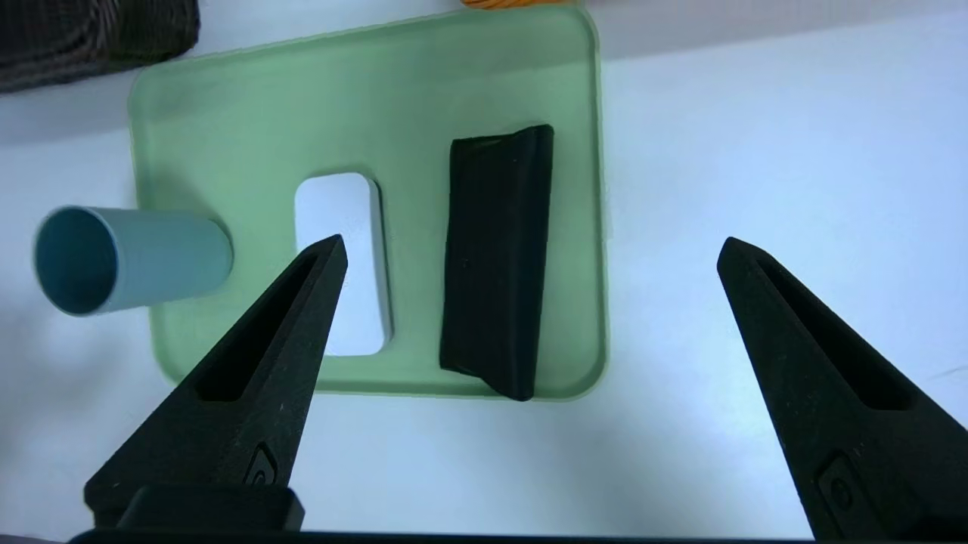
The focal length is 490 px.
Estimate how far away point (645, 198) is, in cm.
32.4
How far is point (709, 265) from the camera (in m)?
0.32
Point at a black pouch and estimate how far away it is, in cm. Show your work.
Pixel: (499, 163)
Opposite edges: (489, 385), (502, 135)
Span in pixels = √((502 - 489)² + (385 - 135)²) = 250 px
Real span ≈ 16.0 cm
Depth = focal length · real span / span in pixels = 490 · 16.0 / 250 = 31.4 cm
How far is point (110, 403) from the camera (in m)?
0.45
